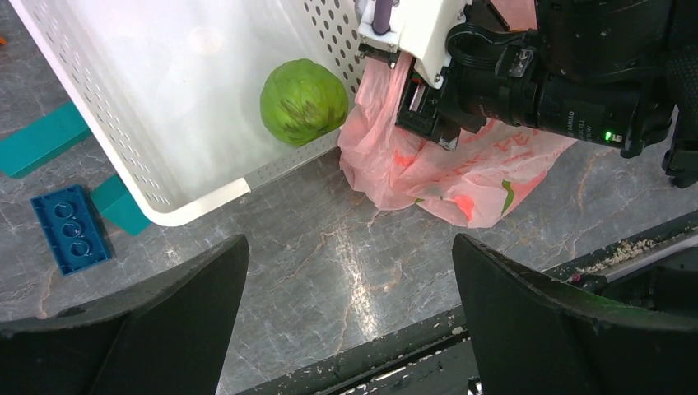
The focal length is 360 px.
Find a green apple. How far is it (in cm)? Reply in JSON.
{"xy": [303, 101], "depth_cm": 27.6}
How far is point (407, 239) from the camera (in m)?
0.366
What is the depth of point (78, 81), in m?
0.230
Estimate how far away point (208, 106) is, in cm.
31.8
